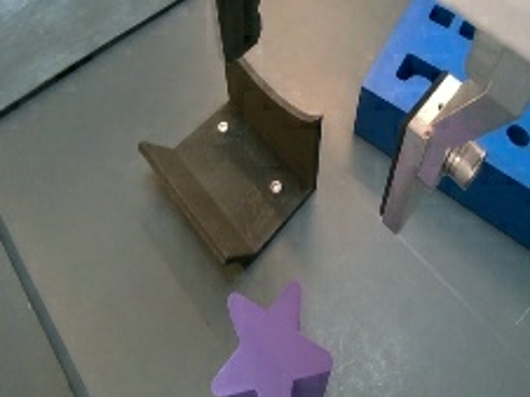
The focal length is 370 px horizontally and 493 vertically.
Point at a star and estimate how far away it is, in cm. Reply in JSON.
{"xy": [273, 391], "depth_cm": 12.6}
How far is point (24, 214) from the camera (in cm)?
32.9
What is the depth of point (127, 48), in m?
0.429
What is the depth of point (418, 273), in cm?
30.9
